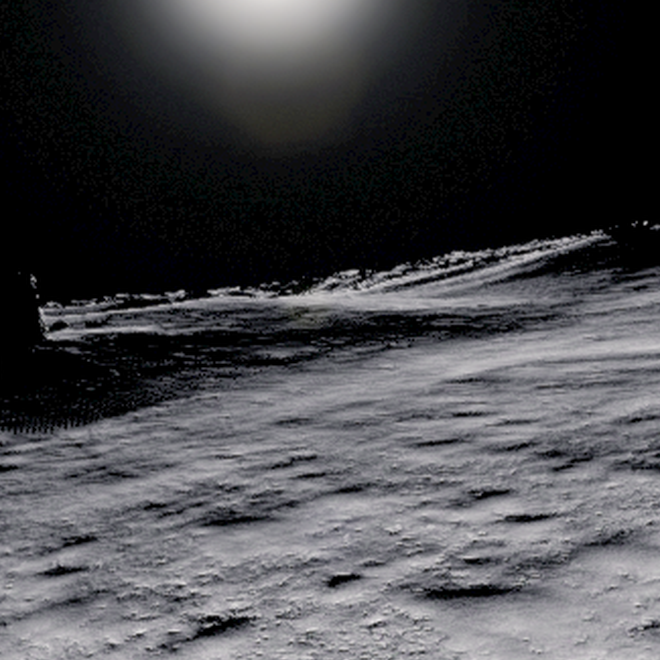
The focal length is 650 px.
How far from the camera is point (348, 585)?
6287 millimetres

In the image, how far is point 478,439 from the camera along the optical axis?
443 inches

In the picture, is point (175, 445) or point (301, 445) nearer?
point (301, 445)

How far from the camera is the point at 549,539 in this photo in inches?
263

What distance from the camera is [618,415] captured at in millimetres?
11404

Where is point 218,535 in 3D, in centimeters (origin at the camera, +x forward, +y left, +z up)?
(842, 151, -278)

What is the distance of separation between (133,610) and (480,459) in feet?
18.9

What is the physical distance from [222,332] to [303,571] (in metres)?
21.9

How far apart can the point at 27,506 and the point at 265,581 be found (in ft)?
21.3

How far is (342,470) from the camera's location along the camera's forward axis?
10.6m

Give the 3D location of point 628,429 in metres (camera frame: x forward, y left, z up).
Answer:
(10.48, -4.81, -1.66)

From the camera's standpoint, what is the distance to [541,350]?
62.5 ft

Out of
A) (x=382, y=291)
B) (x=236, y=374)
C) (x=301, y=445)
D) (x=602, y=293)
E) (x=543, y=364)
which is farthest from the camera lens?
(x=382, y=291)

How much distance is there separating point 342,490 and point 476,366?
938cm

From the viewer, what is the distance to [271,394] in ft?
58.8

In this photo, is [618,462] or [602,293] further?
[602,293]

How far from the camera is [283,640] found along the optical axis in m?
5.35

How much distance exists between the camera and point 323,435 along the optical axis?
1312 cm

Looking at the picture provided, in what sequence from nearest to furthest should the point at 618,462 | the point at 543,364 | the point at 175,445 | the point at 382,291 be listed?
the point at 618,462
the point at 175,445
the point at 543,364
the point at 382,291

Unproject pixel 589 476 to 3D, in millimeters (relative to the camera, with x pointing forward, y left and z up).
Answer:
(8571, -3460, -1993)

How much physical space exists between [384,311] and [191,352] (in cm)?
946

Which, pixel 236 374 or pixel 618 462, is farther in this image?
pixel 236 374

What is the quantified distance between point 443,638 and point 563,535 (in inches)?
92.3
